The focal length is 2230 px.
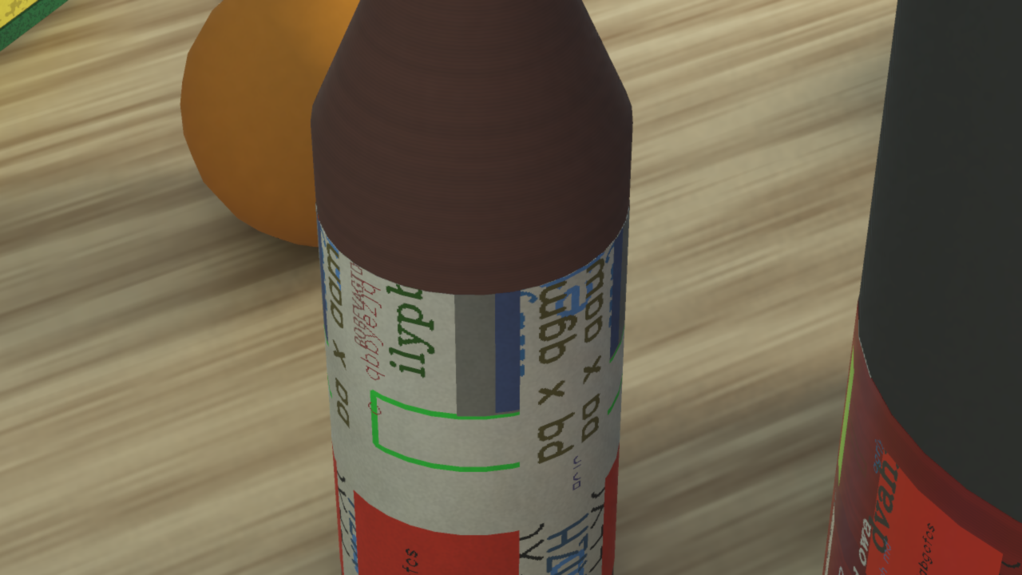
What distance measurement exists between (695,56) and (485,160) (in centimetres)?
27.1

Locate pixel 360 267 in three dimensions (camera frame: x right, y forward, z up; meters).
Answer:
(-0.026, 0.384, 0.004)

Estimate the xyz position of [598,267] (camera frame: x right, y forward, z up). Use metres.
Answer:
(0.015, 0.388, 0.003)

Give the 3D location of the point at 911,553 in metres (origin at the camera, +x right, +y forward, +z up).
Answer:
(0.052, 0.288, -0.034)

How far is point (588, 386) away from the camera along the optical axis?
0.403 metres

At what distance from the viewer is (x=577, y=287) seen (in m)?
0.386

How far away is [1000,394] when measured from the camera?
0.856ft

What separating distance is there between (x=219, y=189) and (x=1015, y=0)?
1.071ft

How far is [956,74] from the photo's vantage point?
0.248 m

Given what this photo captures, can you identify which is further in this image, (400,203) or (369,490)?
(369,490)

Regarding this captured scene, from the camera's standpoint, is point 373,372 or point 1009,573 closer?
point 1009,573

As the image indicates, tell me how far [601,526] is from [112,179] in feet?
0.673

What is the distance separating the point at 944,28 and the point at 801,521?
0.823 ft

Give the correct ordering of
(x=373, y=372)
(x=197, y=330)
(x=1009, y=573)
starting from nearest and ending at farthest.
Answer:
(x=1009, y=573) < (x=373, y=372) < (x=197, y=330)

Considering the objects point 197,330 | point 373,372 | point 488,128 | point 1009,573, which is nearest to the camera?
point 1009,573

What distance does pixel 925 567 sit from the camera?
0.941 ft

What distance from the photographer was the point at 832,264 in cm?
55.4

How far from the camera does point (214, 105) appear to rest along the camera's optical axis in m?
0.523

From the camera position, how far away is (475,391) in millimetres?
392

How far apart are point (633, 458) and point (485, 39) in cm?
16.5

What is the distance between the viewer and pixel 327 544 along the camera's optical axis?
48.0cm

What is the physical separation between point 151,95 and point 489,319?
0.836ft

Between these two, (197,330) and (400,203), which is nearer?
(400,203)
